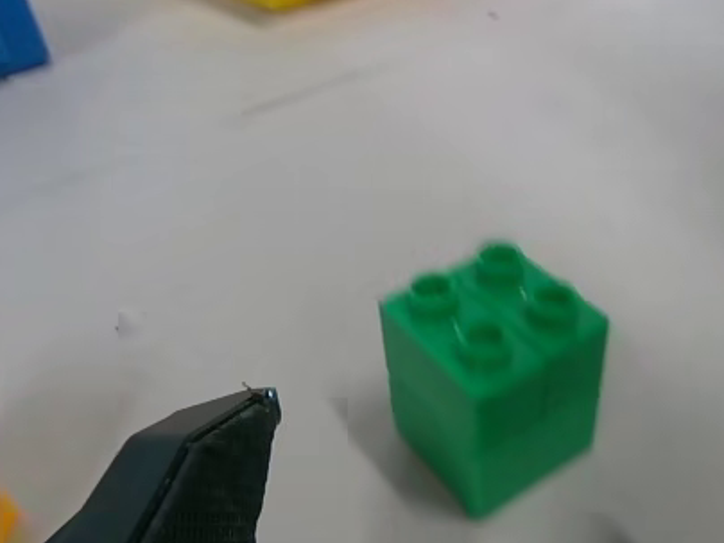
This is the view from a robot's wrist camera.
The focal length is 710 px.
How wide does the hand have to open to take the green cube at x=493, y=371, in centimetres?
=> 4.7 centimetres.
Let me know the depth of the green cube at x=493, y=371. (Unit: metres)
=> 0.122 metres.
